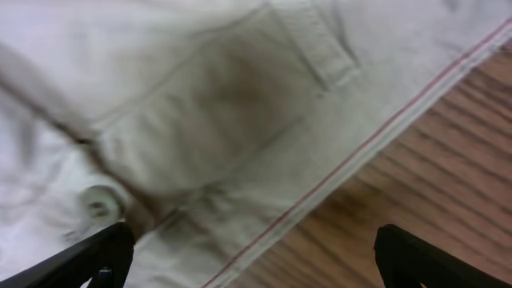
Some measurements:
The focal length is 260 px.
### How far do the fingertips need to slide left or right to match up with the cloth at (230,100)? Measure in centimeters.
Something like 1.0 centimeters to the left.

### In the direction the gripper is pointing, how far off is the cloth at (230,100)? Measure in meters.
Something like 0.036 meters.

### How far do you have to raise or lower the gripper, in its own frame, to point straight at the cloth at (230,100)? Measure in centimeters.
Go 4.2 centimeters up.

